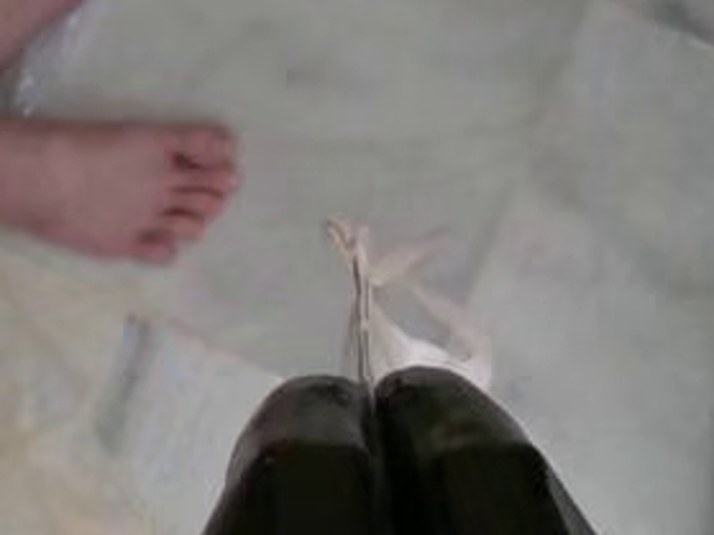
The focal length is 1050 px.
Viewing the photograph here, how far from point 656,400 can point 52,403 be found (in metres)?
0.381

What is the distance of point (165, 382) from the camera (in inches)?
25.87

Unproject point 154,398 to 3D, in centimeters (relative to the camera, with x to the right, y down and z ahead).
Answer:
(-13.0, 8.5, 65.9)

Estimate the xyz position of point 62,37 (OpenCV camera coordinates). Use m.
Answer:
(-0.194, -0.151, 0.683)

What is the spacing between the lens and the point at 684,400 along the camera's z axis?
1.932ft

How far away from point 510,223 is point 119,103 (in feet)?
0.862

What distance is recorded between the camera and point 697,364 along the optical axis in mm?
589

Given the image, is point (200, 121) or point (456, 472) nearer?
point (456, 472)

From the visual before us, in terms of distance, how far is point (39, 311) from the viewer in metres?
0.682

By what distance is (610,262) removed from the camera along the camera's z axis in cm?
60.3

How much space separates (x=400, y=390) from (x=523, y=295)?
530 millimetres

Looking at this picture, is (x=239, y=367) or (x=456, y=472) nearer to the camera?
(x=456, y=472)

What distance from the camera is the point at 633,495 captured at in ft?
1.938

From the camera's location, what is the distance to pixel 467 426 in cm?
7.7

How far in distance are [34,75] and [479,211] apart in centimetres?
30.7

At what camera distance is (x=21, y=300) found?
2.249ft

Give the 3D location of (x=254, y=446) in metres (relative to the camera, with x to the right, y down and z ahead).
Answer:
(-0.008, 0.014, 0.077)

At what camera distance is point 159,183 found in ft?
2.105

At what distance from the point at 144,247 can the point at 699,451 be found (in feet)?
1.153

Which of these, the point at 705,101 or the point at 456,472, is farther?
the point at 705,101

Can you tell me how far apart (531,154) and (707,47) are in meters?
0.112
